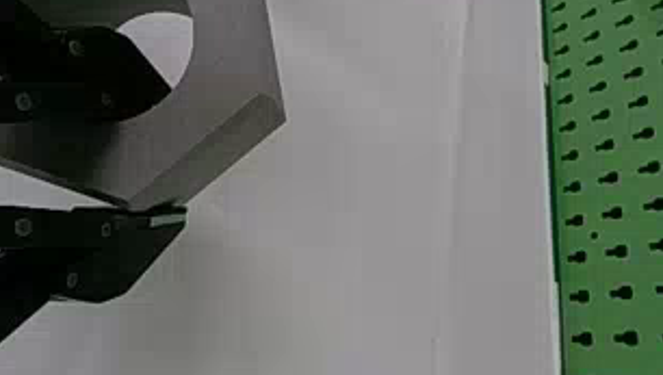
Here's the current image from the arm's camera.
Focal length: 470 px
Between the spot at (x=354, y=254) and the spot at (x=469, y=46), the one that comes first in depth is the spot at (x=354, y=254).
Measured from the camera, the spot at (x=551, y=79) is 73.7 centimeters away.
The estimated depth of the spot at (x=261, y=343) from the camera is 32.9 centimeters.
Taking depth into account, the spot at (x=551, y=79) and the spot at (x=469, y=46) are 22.7 centimeters apart.
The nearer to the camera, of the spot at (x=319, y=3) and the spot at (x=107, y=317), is the spot at (x=107, y=317).
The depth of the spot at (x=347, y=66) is 45.2 centimeters.
